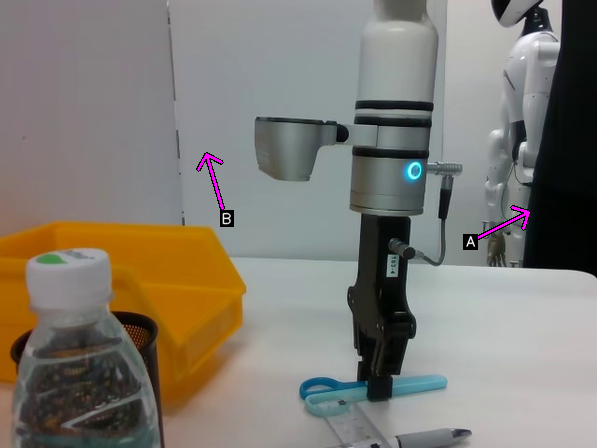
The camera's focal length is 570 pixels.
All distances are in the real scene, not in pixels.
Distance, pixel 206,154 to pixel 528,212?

About 62.5cm, straight-line.

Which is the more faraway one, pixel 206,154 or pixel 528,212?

The farther one is pixel 528,212.

